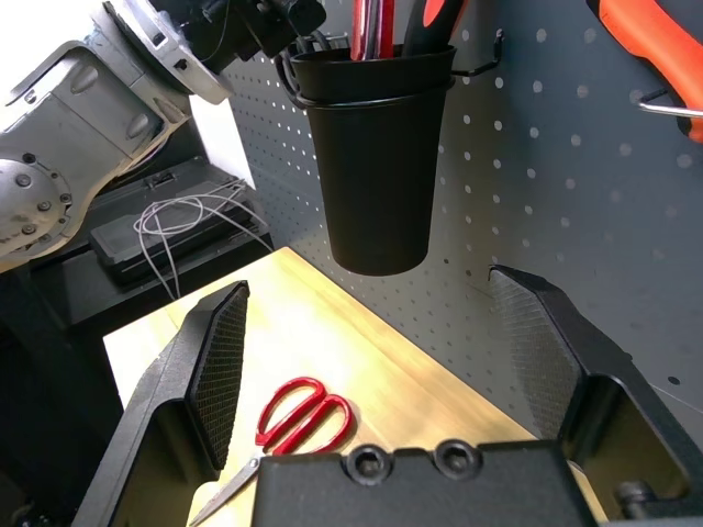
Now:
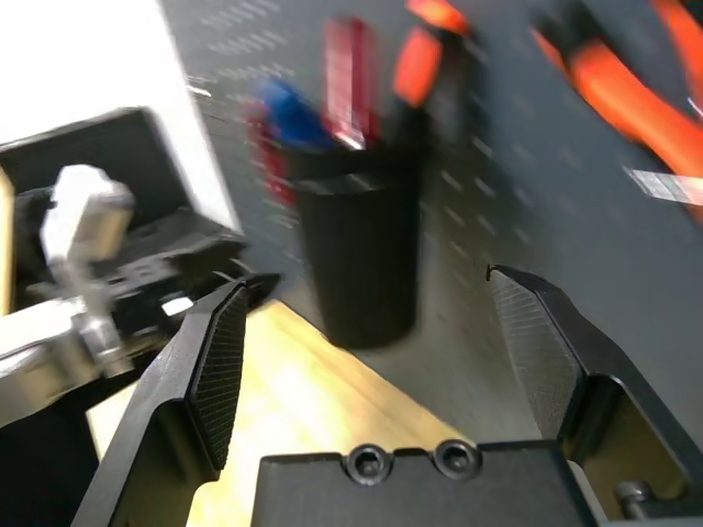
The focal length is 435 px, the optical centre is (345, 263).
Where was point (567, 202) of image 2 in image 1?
[579, 136]
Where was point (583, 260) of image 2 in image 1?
[591, 197]
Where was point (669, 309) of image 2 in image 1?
[670, 244]
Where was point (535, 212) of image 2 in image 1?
[547, 147]
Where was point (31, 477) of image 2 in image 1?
[50, 399]
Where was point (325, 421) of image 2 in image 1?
[328, 359]
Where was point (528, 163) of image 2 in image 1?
[545, 95]
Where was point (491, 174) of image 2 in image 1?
[507, 108]
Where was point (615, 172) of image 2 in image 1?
[630, 103]
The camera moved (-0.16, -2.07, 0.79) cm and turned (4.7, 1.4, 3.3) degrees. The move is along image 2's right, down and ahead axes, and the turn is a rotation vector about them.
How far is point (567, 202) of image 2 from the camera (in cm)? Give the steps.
Same point in image 1: (579, 136)
Lens distortion: small
Corrected for the turn = (579, 136) rotated by (-4.7, -1.4, -3.3) degrees = (554, 163)
Shift in y = 163 - 202 = -39 px
Pixels from centre = 163 - 263 = -100 px
Depth = (focal length * move down - pixels from centre * move ahead) / shift = (435 * (-2.07) - (-100) * 0.79) / (-39) = (-900.45 - (-79)) / (-39) = -821.45 / (-39) = 21.1 cm
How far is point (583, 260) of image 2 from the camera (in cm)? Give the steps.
Same point in image 1: (591, 197)
Lens distortion: small
Corrected for the turn = (591, 197) rotated by (-4.7, -1.4, -3.3) degrees = (572, 220)
Shift in y = 220 - 260 = -40 px
Pixels from centre = 220 - 263 = -43 px
Depth = (focal length * move down - pixels from centre * move ahead) / shift = (435 * (-2.07) - (-43) * 0.79) / (-40) = (-900.45 - (-33.97)) / (-40) = -866.48 / (-40) = 21.7 cm
